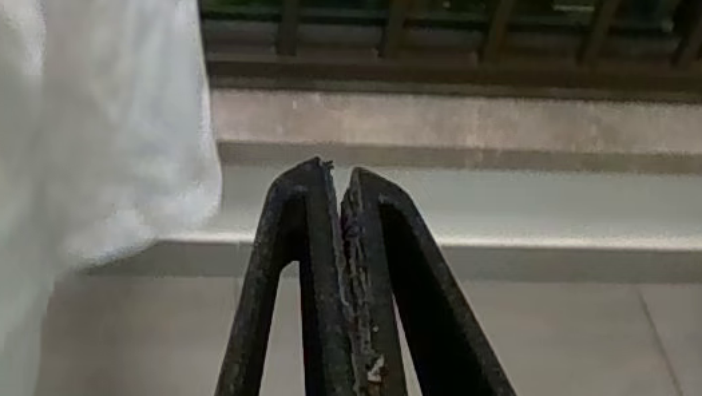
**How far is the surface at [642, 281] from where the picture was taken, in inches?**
It's 52.3 inches away.

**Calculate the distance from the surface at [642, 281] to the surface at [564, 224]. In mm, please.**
Around 173 millimeters, point to point.

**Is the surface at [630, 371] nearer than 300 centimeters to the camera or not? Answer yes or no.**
Yes.

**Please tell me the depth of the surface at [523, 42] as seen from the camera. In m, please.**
The depth is 1.168 meters.

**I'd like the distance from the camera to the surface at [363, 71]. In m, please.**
1.095 meters, roughly.

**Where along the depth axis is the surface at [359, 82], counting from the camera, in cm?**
Somewhere near 110.6 centimeters.

